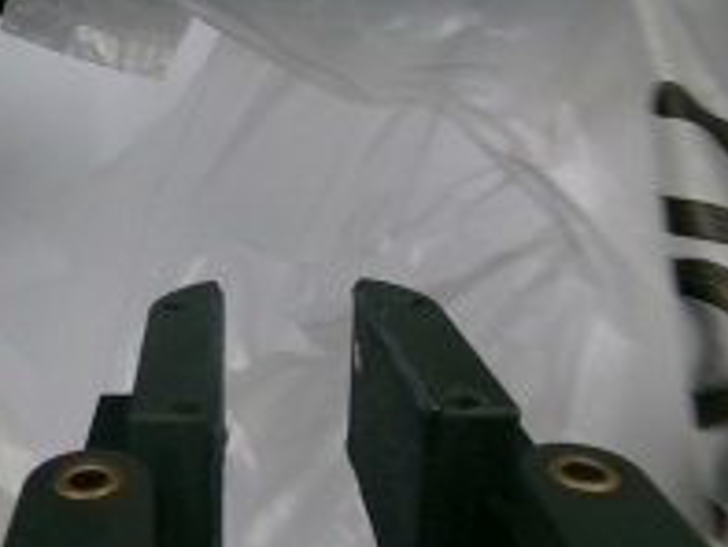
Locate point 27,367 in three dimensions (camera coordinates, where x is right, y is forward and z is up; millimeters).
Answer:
(-111, 252, -31)

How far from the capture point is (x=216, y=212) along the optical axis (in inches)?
12.43

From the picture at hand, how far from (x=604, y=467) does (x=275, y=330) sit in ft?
0.703

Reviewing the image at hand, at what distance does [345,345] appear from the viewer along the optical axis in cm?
28.4

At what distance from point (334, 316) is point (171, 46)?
0.542 feet

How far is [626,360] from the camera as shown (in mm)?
295

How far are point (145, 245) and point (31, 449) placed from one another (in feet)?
0.308

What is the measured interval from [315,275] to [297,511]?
0.095 meters

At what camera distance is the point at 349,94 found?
37.0 cm

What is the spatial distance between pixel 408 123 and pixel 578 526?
323 millimetres

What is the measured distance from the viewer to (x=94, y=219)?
11.92 inches

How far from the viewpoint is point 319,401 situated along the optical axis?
26.6cm

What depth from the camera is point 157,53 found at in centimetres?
37.0

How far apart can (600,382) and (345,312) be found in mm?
89

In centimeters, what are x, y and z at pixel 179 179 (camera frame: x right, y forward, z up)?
(-7.7, 32.5, 3.9)

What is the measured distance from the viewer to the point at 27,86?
351 millimetres

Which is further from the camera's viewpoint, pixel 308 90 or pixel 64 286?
pixel 308 90

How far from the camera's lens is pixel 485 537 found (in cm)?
7.9

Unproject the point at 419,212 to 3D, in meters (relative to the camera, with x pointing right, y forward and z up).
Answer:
(0.021, 0.336, 0.025)

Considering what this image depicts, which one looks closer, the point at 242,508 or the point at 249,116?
the point at 242,508

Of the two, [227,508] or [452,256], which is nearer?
[227,508]
